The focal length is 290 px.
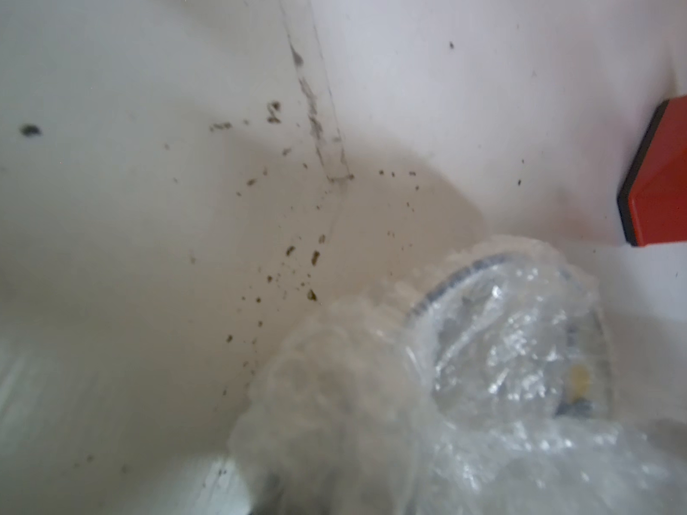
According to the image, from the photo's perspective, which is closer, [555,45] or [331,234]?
[331,234]

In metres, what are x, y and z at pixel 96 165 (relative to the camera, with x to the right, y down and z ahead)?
(-0.064, -0.022, 0.071)

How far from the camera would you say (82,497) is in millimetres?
74

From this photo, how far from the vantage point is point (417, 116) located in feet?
0.424

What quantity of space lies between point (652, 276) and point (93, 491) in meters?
0.494

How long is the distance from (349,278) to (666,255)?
0.462 meters

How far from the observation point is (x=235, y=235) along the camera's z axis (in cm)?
9.1

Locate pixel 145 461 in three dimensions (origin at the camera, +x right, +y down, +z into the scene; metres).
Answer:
(-0.058, 0.056, 0.082)

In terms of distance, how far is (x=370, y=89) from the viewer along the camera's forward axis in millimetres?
115

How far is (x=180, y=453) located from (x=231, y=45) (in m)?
0.119

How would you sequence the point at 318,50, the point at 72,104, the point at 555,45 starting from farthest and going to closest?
the point at 555,45 > the point at 318,50 > the point at 72,104

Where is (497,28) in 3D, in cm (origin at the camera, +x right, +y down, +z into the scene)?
(8.2, -11.5, 15.7)

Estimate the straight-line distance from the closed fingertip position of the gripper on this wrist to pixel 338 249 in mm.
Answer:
56

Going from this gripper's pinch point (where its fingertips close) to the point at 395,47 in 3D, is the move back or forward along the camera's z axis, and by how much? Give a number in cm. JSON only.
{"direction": "forward", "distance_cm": 2.5}

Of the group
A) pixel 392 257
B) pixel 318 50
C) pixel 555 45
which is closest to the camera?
pixel 318 50

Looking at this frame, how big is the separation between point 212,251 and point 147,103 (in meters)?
0.042

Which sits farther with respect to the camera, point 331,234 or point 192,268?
point 331,234

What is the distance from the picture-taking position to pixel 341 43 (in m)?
0.107

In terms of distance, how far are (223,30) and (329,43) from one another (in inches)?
1.51

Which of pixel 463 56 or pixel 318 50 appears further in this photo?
pixel 463 56

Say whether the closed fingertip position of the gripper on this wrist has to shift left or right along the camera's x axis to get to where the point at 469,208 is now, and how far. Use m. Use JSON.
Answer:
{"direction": "right", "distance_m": 0.070}

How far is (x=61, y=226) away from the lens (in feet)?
0.223

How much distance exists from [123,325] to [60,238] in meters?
0.025

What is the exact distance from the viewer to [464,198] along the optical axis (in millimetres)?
151

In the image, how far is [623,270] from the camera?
0.954ft

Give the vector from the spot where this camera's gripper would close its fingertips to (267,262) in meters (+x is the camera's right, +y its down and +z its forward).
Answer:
(-0.021, -0.049, 0.002)

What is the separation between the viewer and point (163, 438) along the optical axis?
0.275 feet
